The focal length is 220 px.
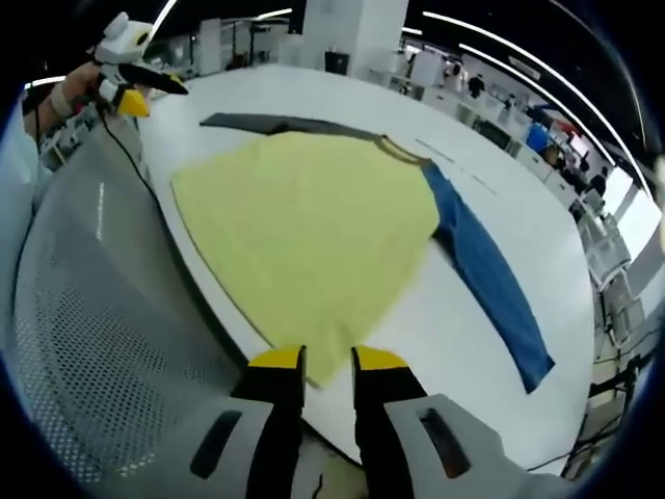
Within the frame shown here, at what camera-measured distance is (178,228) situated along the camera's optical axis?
0.24 meters

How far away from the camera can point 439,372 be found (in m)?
0.17

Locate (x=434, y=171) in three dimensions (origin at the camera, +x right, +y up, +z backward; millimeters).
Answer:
(216, 160, -390)

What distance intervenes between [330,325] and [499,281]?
25.0 centimetres

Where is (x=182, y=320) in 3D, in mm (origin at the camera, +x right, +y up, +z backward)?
(-146, -71, -177)

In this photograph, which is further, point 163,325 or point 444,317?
point 444,317

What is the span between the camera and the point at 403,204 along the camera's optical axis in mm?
312

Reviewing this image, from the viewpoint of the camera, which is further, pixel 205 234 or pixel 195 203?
pixel 195 203

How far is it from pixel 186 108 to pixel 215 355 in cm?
84.1

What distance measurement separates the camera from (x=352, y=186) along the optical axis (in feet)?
1.05

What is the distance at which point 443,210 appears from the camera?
313 mm

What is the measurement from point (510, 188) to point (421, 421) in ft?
2.23

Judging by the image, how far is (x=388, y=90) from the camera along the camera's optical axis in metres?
0.93

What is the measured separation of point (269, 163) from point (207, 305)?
0.24 m

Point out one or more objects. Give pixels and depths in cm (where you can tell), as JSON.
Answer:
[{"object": "grey mesh chair", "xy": [104, 291]}, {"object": "white table", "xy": [343, 99], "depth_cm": 66.4}, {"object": "yellow shirt", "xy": [312, 224], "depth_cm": 26.5}]

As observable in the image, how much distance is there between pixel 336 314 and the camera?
0.20 meters

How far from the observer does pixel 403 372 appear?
77mm

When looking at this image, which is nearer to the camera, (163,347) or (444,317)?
(163,347)
